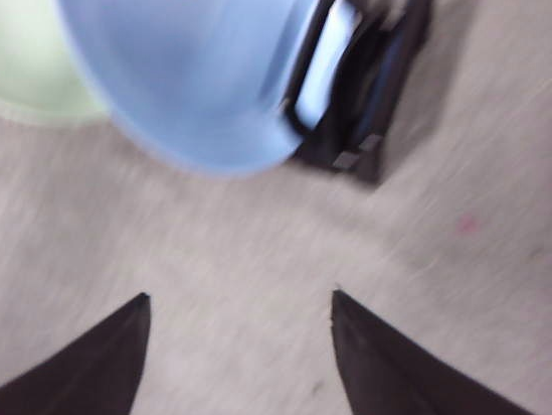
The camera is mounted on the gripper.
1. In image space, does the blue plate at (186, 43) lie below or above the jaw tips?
Above
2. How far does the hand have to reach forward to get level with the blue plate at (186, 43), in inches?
Approx. 6.6 in
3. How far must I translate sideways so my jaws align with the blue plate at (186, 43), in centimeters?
Left by 3.0 cm
